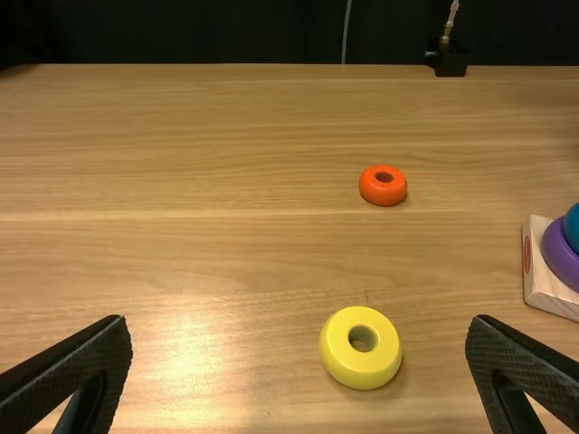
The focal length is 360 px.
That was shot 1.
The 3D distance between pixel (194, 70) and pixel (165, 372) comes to 18.5 inches.
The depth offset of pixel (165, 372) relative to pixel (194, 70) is -13.3 inches.
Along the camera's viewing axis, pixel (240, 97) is 18.9 inches out.
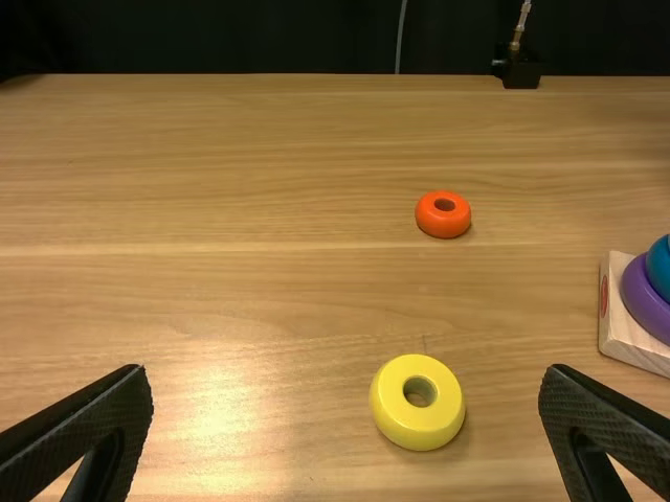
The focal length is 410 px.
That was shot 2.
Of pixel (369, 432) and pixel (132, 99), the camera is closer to pixel (369, 432).
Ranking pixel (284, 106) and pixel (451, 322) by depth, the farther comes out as pixel (284, 106).
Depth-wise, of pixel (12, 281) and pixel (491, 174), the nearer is pixel (12, 281).
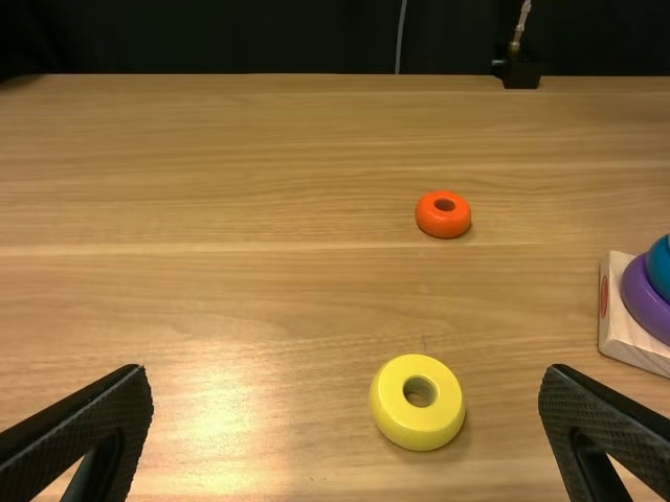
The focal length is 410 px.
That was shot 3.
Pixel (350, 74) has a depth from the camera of 22.5 inches.
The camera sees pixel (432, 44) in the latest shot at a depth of 22.2 inches.
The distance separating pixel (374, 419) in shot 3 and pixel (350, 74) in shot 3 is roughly 19.2 inches.
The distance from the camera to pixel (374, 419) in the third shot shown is 8.4 inches.
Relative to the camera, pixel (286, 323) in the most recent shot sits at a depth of 10.2 inches.
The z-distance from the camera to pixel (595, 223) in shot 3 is 13.3 inches.
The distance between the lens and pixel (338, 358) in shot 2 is 9.5 inches.
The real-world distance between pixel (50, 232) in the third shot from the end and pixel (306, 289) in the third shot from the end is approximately 8.6 inches.
